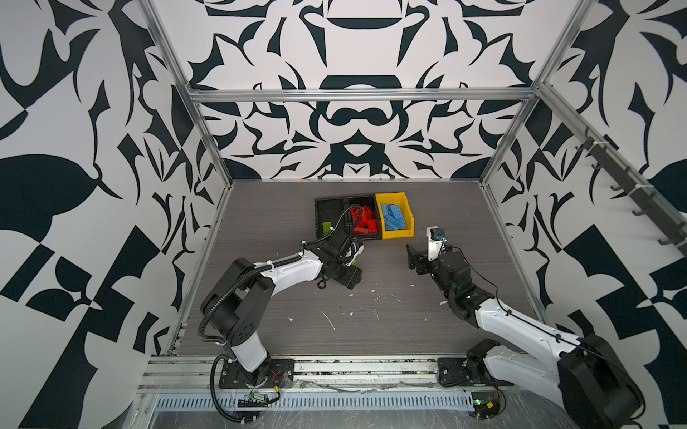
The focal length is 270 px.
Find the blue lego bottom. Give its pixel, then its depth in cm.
(394, 220), 104.7 cm
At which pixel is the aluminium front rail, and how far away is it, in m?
(161, 375), 0.765 m
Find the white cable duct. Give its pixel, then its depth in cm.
(414, 401), 71.7 cm
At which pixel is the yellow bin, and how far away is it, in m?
(398, 219), 1.060 m
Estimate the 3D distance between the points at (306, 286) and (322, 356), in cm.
22.5
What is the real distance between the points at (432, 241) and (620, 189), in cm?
43.8
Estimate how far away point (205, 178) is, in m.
1.103
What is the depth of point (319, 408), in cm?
70.6
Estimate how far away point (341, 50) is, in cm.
85.3
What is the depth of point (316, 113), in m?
1.033
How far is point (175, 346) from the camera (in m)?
0.824
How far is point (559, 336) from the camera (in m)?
0.474
